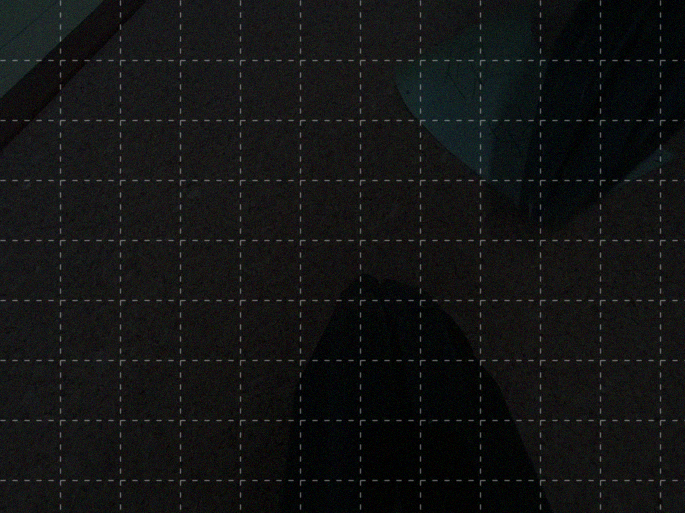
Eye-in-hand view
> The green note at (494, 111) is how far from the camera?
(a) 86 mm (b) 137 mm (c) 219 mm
(b)
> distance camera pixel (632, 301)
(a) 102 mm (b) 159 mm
(a)
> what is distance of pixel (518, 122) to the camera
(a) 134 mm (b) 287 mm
(a)
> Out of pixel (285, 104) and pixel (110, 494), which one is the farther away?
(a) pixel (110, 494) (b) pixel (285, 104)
(b)
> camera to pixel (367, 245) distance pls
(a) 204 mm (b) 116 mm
(b)
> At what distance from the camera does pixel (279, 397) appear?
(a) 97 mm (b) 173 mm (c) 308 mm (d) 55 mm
(a)
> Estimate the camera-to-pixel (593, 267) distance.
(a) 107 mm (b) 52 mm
(a)
